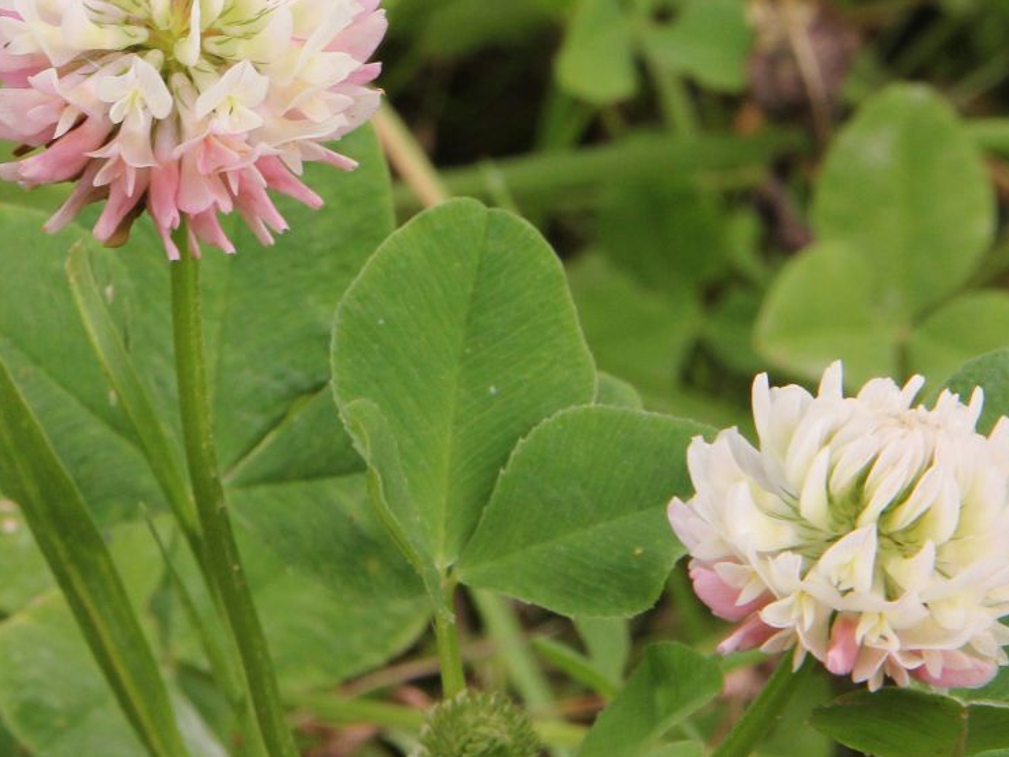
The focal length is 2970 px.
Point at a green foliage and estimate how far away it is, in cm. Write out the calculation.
Position in the image: (452, 364)
Edges: (421, 562), (485, 208)
Size in the image = sqrt((485 - 421)^2 + (562 - 208)^2) = 360 px
Actual size: about 2.2 cm
Depth = focal length * actual size / size in the image = 2970 * 2.2 / 360 = 18.2 cm
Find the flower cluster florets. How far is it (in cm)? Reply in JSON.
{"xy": [177, 42], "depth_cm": 16.2}
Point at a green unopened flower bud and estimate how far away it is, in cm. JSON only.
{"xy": [478, 746], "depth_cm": 17.4}
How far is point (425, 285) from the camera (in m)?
0.181
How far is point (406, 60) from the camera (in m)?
0.317
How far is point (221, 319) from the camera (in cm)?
19.7
